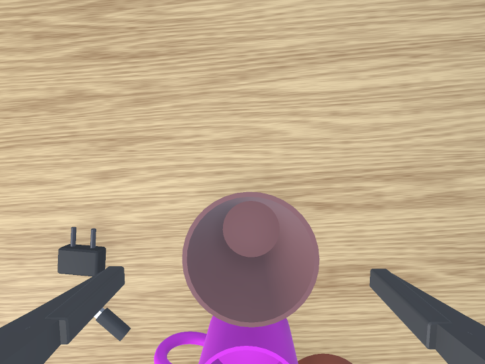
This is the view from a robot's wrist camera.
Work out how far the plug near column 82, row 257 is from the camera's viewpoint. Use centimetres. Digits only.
25.0

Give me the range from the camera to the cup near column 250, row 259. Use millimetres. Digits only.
253

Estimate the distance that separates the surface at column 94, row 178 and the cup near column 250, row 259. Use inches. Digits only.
6.6

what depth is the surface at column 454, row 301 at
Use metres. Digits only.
0.256

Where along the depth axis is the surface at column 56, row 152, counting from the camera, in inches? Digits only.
10.4

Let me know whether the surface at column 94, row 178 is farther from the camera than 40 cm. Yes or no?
No.

